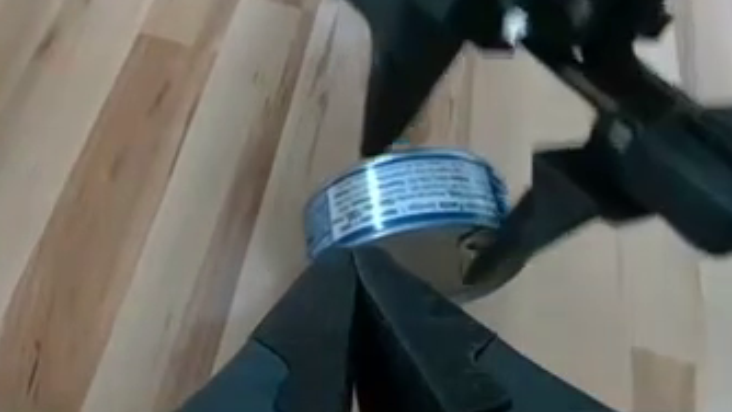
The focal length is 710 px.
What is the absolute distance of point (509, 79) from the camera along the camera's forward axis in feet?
1.346

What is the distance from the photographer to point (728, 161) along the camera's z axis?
177 millimetres

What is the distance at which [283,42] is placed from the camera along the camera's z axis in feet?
1.256

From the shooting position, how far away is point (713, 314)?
0.366 meters

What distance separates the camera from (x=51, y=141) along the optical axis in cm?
31.9

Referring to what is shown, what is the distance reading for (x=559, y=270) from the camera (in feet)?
1.168

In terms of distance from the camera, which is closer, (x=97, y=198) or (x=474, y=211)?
(x=474, y=211)

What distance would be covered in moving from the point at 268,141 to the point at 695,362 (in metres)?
0.226

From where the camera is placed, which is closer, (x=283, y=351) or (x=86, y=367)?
(x=283, y=351)

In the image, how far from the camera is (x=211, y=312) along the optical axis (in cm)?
30.1

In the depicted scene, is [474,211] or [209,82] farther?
[209,82]

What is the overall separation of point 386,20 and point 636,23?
82 millimetres

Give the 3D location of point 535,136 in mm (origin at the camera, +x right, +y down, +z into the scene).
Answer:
(90, -38, 394)

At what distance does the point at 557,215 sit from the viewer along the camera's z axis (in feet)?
0.747

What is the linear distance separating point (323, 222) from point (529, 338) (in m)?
0.123

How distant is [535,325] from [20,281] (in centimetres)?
22.8

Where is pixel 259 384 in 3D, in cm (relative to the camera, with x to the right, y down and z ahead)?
(-1.0, 1.6, 6.5)
